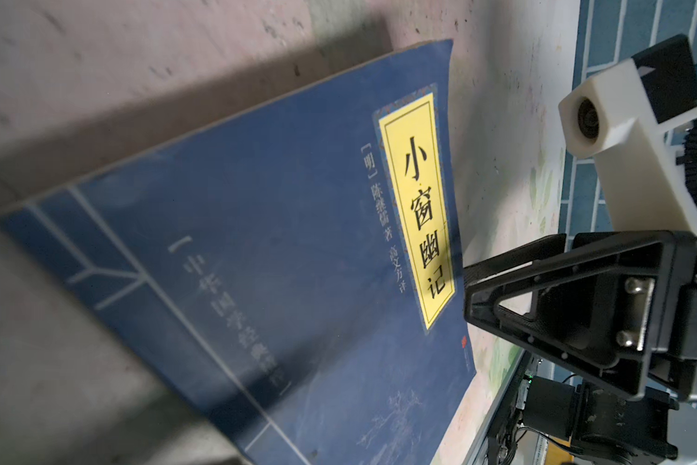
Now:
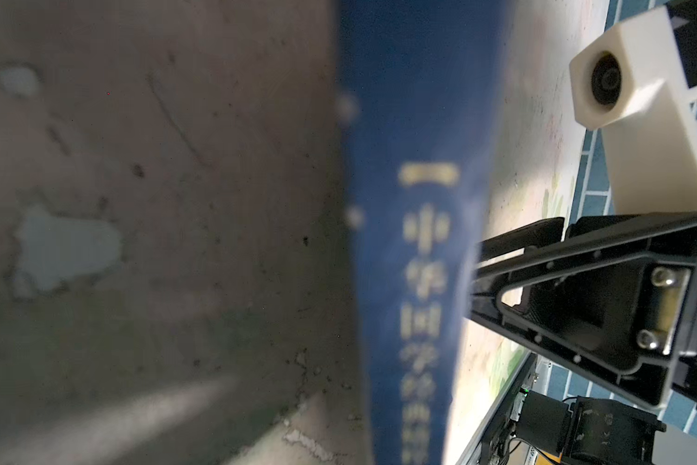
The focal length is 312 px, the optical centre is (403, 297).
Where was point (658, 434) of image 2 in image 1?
[671, 412]
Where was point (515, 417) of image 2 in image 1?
[521, 405]
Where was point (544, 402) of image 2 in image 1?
[550, 387]
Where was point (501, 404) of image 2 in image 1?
[505, 394]
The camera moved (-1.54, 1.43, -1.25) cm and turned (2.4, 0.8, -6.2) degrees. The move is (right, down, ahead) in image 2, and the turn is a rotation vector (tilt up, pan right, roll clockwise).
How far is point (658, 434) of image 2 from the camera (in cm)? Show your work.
Same point in image 1: (671, 412)
Lens distortion: small, but non-square pixels can throw off triangulation
Estimated depth ≈ 32.3 cm
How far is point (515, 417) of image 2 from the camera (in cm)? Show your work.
Same point in image 1: (521, 405)
Lens distortion: small, but non-square pixels can throw off triangulation
Estimated depth ≈ 41.9 cm
